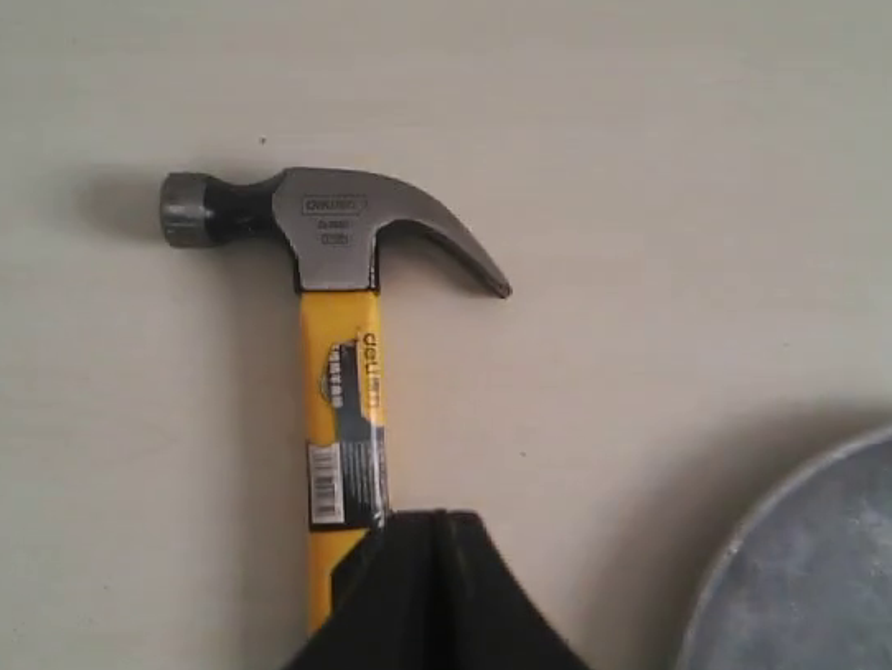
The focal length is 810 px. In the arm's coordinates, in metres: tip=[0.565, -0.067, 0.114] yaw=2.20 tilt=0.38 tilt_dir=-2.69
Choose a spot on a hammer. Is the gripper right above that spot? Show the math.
Hammer: at (332, 213)
Going straight down, the gripper lands at: (403, 460)
Error right in the image: about -0.022 m
Error up in the image: about 0.077 m
Image right, in the arm's axes = (cos(yaw), sin(yaw)) = (cos(2.20), sin(2.20)) = (-0.589, 0.808)
Image up, in the arm's axes = (-sin(yaw), cos(yaw)) = (-0.808, -0.589)
Move = error right * image right + error up * image up = -0.022 * (-0.589, 0.808) + 0.077 * (-0.808, -0.589) = (-0.049, -0.063) m
Target = tip + move = (0.565, -0.067) + (-0.049, -0.063) = (0.516, -0.130) m
Distance to move = sqrt((-0.049)^2 + (-0.063)^2) = 0.080 m
Lined up (within 0.02 m)? 0.080 >= 0.02, so no
